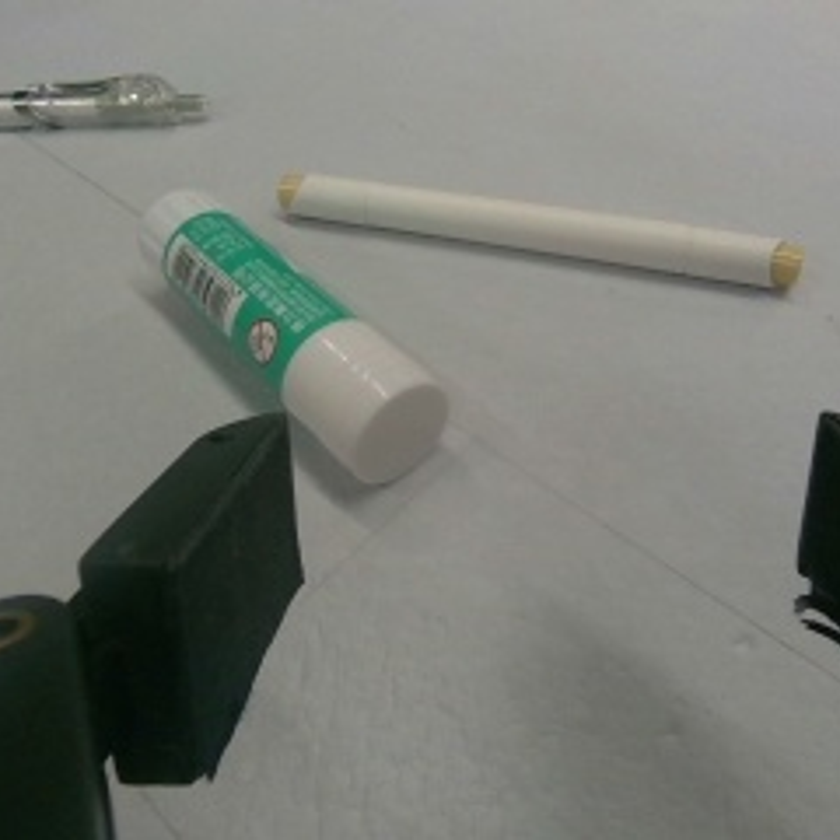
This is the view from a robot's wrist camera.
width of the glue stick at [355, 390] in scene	2.2cm
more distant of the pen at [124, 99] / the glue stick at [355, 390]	the pen
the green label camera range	16.8cm
